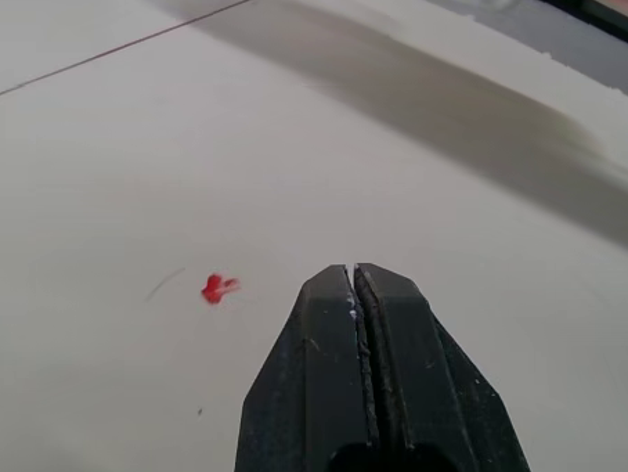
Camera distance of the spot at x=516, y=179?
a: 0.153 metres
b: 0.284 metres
b
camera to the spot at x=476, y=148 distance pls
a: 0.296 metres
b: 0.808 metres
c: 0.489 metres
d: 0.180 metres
a
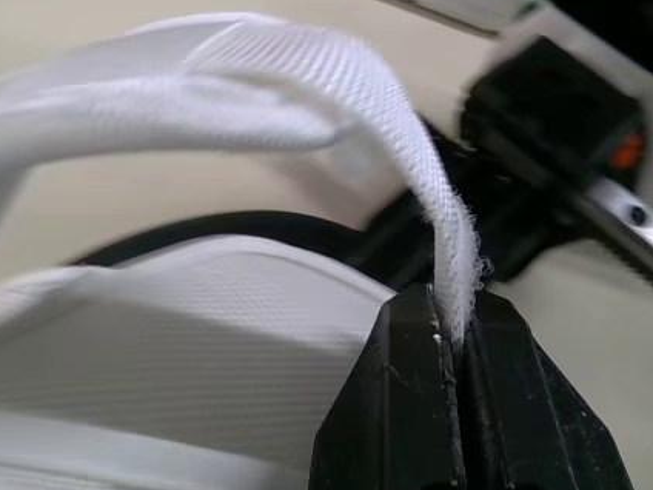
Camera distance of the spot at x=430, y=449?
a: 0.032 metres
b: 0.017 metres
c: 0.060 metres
c
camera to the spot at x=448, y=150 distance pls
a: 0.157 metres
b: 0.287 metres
a
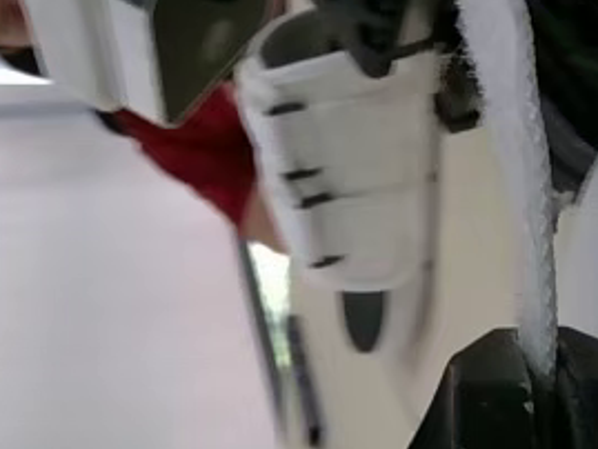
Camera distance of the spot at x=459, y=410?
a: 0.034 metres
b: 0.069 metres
b
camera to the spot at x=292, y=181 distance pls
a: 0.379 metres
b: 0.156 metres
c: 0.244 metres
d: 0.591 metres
a
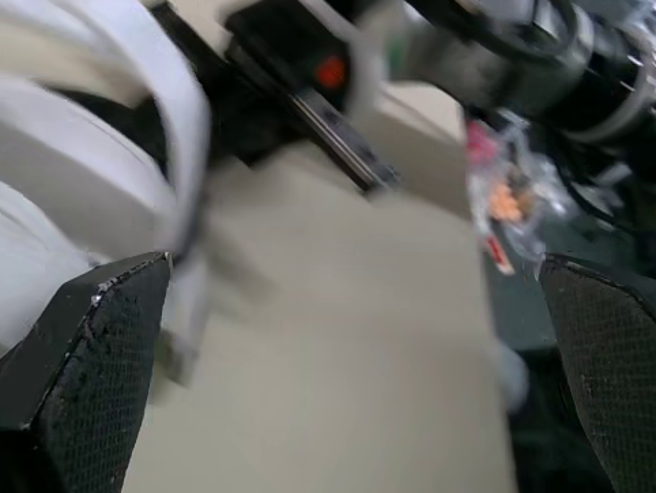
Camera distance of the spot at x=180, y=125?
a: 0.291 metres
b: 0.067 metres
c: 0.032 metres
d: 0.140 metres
d
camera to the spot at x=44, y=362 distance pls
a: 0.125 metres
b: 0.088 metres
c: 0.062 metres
c
